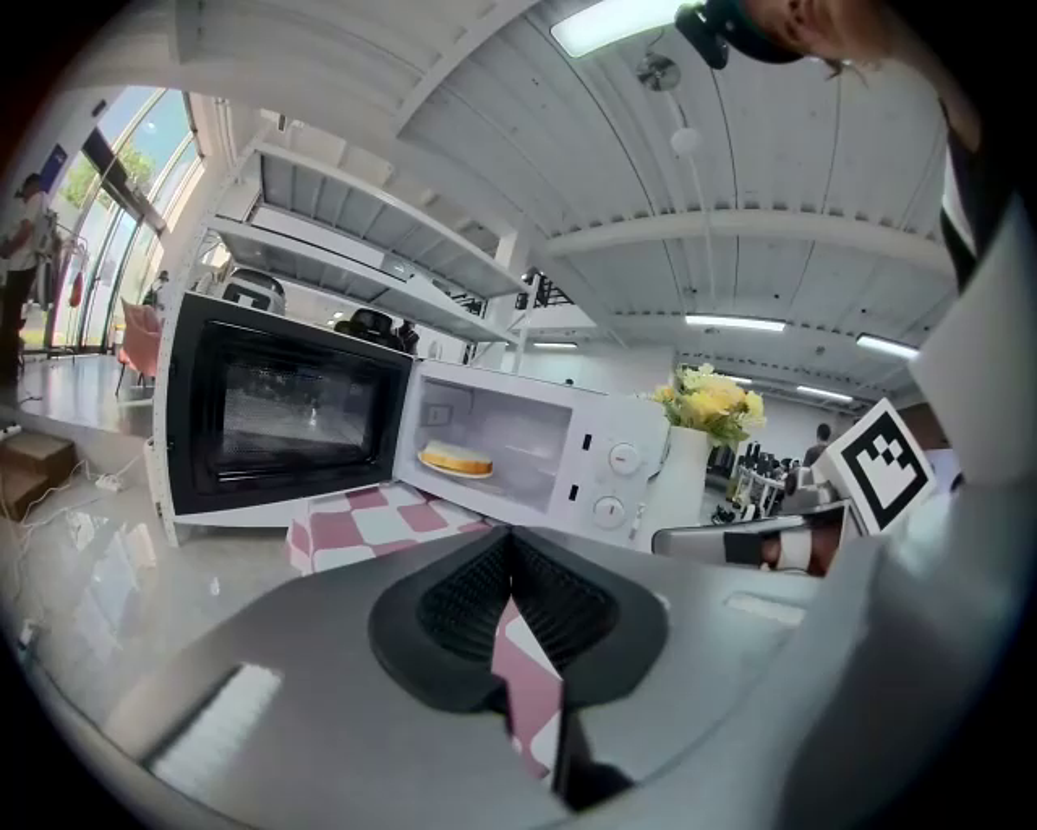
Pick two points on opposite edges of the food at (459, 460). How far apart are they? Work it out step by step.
Real size ≈ 12.9 cm
Edges: (423, 450), (492, 469)
Size in the image = √((492 - 423)² + (469 - 450)²) = 72 px
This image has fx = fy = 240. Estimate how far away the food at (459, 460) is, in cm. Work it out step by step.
Depth = focal length × real size / size in the image = 240 × 12.9 / 72 = 43.0 cm
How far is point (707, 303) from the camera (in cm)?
263.8
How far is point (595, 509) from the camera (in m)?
0.302
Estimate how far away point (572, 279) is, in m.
2.968
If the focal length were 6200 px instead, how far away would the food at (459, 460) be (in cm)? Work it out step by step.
Depth = focal length × real size / size in the image = 6200 × 12.9 / 72 = 1110.8 cm
